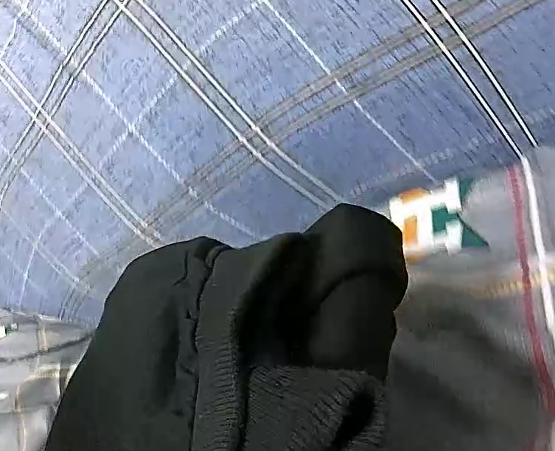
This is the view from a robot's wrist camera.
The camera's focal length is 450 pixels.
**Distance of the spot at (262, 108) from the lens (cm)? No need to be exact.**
It's about 32 cm away.

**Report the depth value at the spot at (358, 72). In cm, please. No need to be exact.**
Somewhere near 29 cm.

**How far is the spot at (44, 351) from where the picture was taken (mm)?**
It's 574 mm away.

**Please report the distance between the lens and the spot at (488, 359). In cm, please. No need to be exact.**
Somewhere near 19 cm.

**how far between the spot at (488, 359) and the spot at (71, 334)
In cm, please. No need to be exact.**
Roughly 57 cm in a straight line.

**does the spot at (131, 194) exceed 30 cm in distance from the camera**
yes

